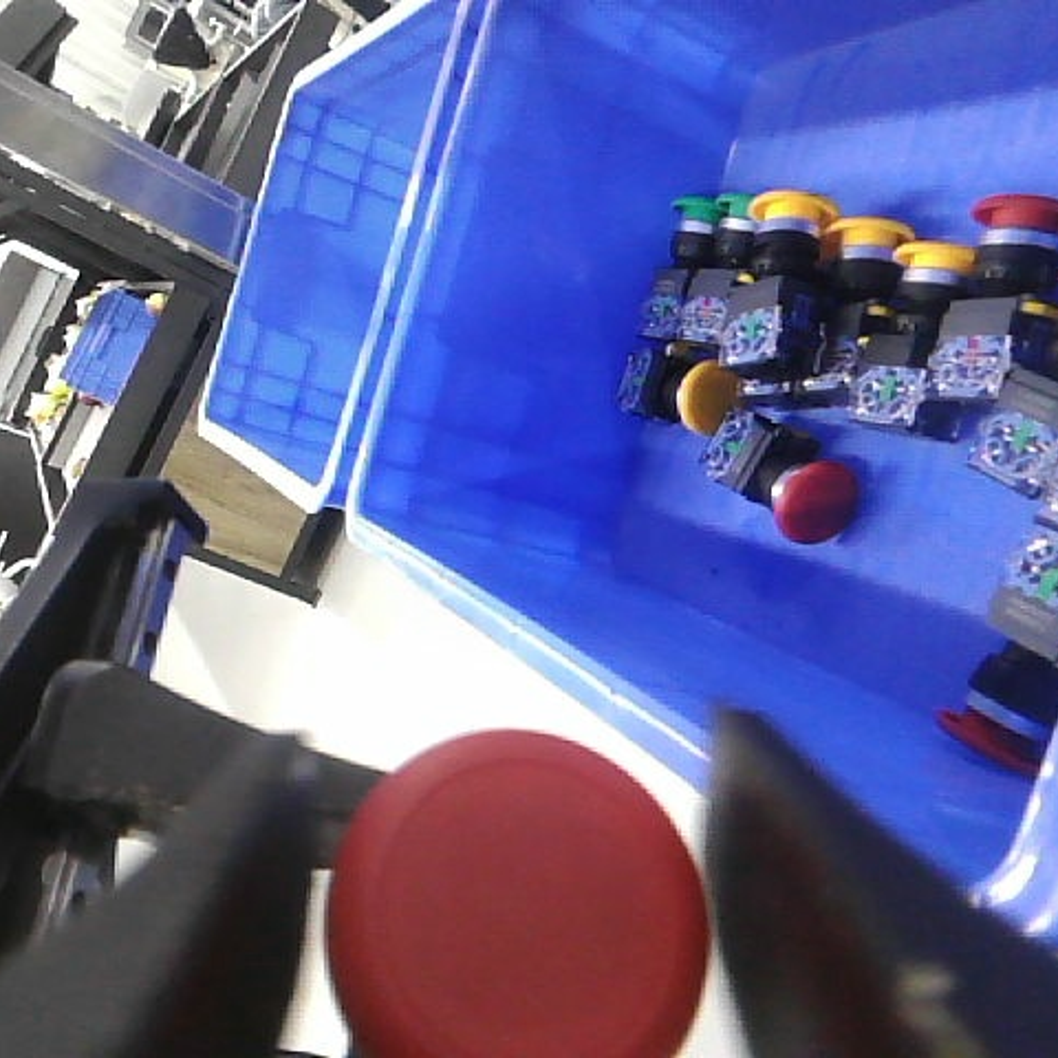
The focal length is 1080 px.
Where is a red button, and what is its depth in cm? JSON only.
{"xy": [519, 893], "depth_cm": 10.6}
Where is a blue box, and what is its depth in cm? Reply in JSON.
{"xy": [514, 331], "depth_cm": 58.0}
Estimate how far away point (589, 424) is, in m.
0.606
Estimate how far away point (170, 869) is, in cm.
8.4
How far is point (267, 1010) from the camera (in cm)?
9.7
